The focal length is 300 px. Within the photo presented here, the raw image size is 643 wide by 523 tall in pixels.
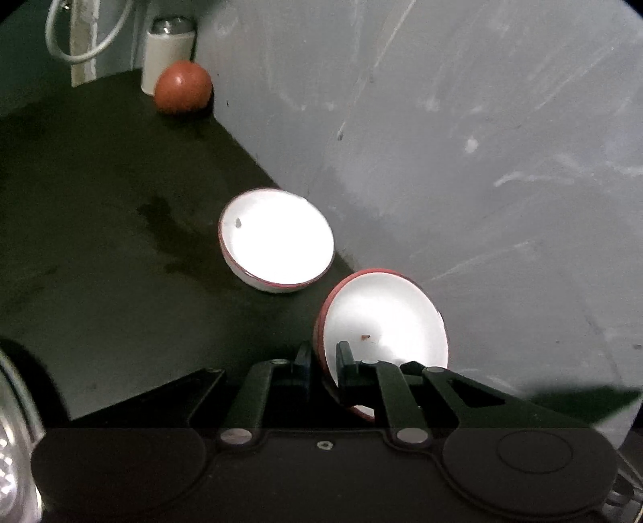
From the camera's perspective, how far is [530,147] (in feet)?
0.45

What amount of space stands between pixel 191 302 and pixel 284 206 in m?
0.11

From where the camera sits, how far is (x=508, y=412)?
0.06 m

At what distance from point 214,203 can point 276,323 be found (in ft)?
0.41

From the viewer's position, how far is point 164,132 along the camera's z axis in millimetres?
275

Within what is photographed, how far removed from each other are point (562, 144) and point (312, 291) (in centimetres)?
21.3

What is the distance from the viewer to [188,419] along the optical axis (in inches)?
2.61

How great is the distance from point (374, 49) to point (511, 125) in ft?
0.35

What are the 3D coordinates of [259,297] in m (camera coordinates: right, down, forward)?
(-0.052, 0.016, 0.227)

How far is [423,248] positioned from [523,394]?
0.531ft

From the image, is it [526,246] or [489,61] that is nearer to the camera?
[489,61]

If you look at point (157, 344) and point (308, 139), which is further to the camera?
point (308, 139)

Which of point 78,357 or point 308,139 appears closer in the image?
point 78,357

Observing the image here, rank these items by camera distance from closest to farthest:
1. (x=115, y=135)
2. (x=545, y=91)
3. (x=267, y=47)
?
(x=545, y=91)
(x=267, y=47)
(x=115, y=135)

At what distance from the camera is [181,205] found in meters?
0.24

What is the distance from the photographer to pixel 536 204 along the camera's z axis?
5.87 inches

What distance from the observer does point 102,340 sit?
0.16m

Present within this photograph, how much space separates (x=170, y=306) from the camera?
0.19m

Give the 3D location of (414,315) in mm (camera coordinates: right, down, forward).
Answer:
(59, 26, 196)

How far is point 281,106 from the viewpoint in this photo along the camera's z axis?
0.817ft

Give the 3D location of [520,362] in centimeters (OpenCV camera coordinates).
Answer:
(15.9, 7.0, 20.2)

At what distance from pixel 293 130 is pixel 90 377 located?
262 millimetres

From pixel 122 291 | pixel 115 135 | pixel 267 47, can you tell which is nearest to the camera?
pixel 122 291
